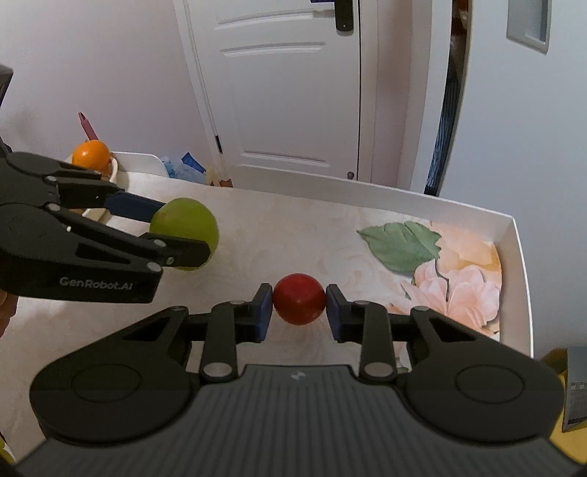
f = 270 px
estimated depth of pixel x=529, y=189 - 8.6 in
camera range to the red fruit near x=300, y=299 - 5.3 in
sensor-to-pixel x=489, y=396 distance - 1.5 in
